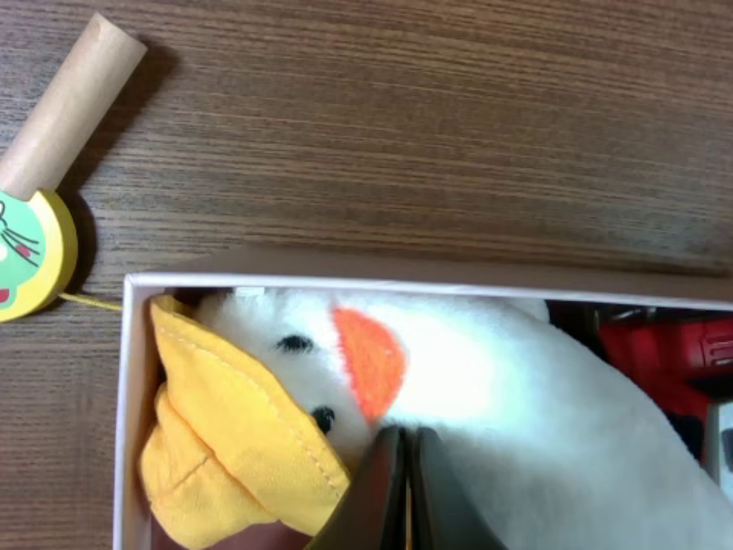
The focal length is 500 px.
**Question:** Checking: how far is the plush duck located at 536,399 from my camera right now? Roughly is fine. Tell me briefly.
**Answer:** The camera is 4 inches from the plush duck located at 536,399.

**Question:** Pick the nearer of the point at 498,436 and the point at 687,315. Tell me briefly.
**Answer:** The point at 498,436 is nearer.

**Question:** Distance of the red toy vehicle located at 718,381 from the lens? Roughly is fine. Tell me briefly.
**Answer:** The red toy vehicle located at 718,381 sits about 5 inches away.

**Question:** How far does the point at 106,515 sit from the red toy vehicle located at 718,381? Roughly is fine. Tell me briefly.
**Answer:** 8 inches

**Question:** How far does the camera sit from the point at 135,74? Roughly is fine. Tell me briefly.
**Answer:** The point at 135,74 sits about 7 inches away.

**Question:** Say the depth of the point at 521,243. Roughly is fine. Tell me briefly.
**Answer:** About 7 inches.

